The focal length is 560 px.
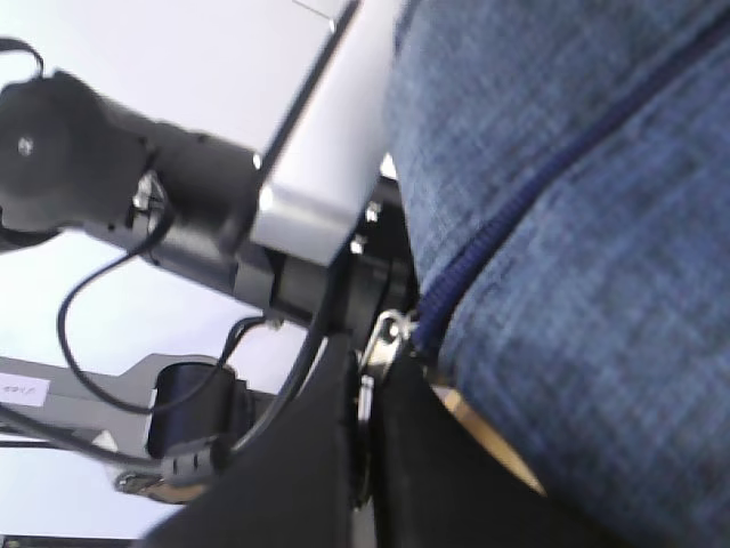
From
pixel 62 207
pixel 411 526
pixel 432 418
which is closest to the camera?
pixel 411 526

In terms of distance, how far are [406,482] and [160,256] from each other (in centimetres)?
19.3

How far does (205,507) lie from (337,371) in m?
0.04

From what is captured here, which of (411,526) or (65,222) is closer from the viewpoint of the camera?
(411,526)

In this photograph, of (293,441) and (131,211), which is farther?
(131,211)

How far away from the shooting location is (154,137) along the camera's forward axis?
23.6 centimetres

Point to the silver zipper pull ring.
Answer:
(381, 333)

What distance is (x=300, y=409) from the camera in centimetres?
8.6

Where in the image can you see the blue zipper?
(537, 187)

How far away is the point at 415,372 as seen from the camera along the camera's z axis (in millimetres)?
99

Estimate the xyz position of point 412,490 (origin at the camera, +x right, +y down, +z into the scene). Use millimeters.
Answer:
(5, 28, 66)

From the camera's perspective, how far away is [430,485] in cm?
6.7

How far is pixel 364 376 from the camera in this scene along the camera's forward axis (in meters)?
0.10

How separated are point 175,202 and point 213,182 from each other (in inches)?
0.69

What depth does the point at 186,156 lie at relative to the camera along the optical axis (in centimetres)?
23.2

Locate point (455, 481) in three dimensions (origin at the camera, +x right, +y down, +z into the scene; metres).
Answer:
(0.011, 0.028, 0.068)

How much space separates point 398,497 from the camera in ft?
0.21

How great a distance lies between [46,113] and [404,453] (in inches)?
8.17

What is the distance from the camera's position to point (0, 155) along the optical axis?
0.689 feet
